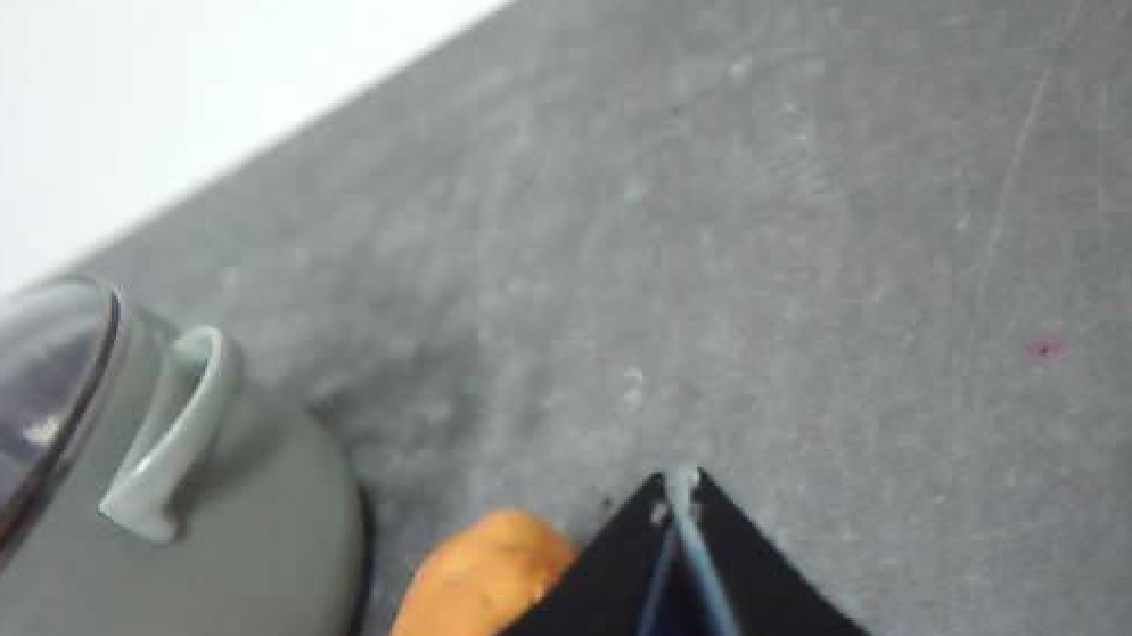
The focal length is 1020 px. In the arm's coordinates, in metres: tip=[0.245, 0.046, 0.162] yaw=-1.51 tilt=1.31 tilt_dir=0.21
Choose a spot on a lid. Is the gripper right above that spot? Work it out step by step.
Lid: pixel (14, 384)
Going straight down, the gripper lands: below the picture
Error right in the picture ≈ -0.330 m
Error up in the picture ≈ 0.222 m
Picture right, in the arm's axes = (cos(yaw), sin(yaw)) = (cos(-1.51), sin(-1.51)) = (0.061, -0.998)
Picture up, in the arm's axes = (-sin(yaw), cos(yaw)) = (0.998, 0.061)
Move = error right × picture right + error up × picture up = -0.330 × (0.061, -0.998) + 0.222 × (0.998, 0.061) = (0.201, 0.343) m
Target = tip + move = (0.245, 0.046) + (0.201, 0.343) = (0.446, 0.389) m
Distance to move = √(0.201² + 0.343²) = 0.398 m
Lined up (within 0.02 m)? 0.398 ≥ 0.02, so no
